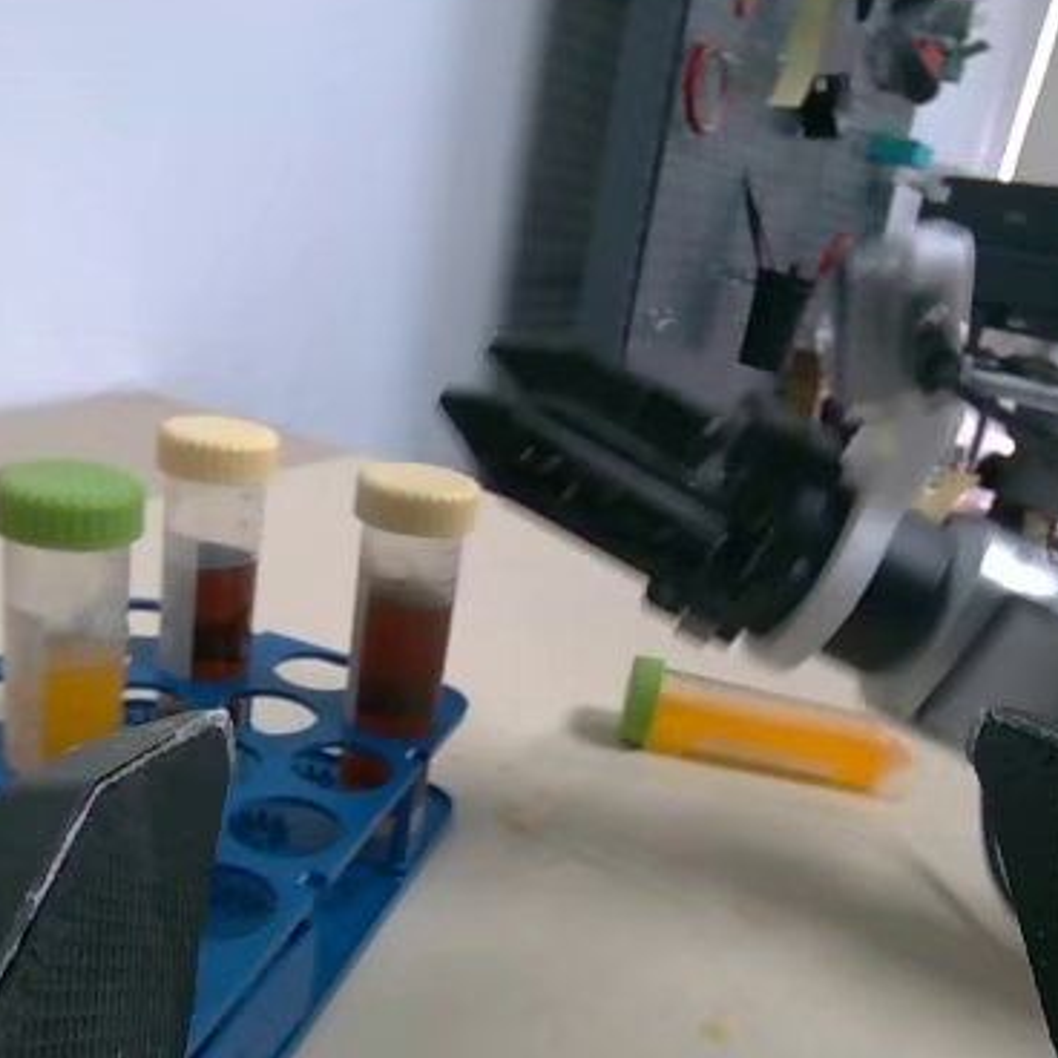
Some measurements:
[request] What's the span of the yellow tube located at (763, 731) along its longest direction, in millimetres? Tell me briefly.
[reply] Judging from the image, the yellow tube located at (763, 731) is about 109 millimetres long.
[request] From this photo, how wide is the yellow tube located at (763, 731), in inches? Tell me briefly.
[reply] The true width of the yellow tube located at (763, 731) is 1.2 inches.
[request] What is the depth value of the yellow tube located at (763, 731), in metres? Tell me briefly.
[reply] Along the camera's viewing axis, the yellow tube located at (763, 731) is 0.439 metres out.
